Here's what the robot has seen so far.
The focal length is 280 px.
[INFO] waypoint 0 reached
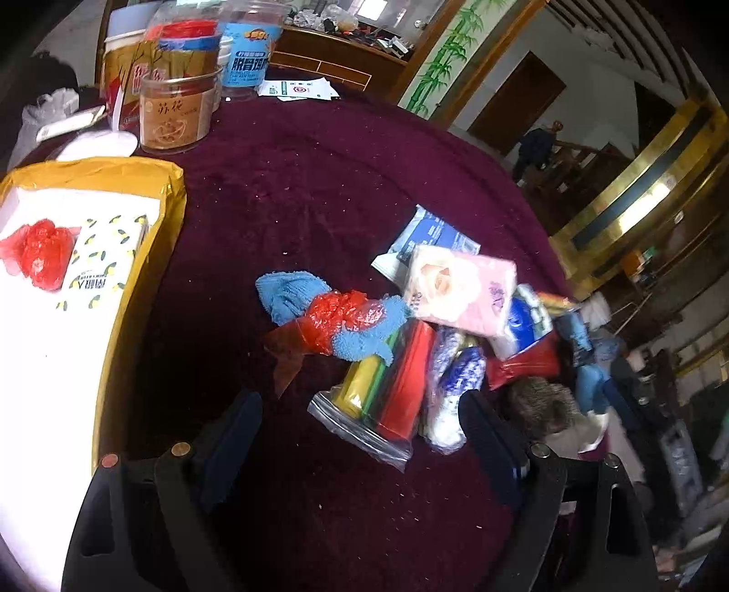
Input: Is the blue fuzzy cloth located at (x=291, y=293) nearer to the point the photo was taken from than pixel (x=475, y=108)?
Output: Yes
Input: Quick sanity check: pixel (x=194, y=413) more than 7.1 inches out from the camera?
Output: No
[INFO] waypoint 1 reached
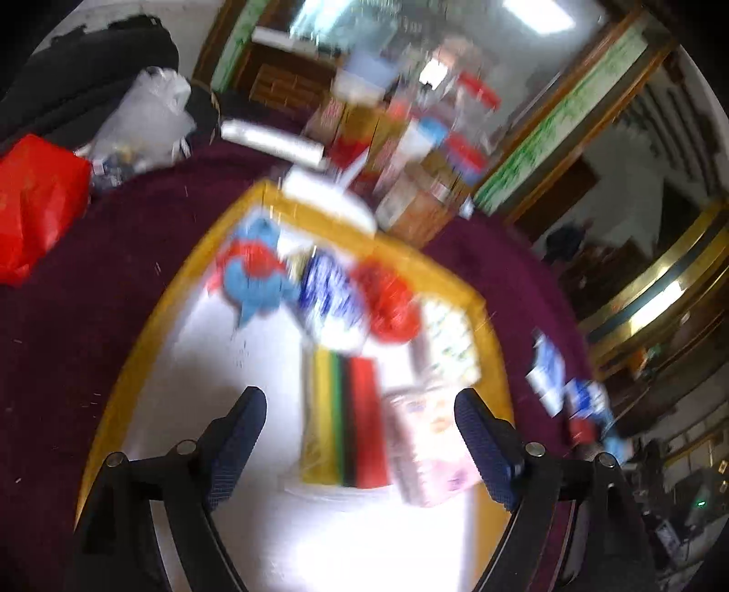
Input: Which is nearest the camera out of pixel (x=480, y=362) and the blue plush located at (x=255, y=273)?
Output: The blue plush located at (x=255, y=273)
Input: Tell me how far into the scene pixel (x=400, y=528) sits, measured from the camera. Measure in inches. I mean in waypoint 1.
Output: ~5.3 inches
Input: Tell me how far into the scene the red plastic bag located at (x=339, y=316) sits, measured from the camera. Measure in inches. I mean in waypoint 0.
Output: ~5.6 inches
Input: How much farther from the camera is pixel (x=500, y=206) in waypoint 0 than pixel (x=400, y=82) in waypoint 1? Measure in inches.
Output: 6.4 inches
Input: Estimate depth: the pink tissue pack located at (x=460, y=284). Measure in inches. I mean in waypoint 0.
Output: ~7.3 inches
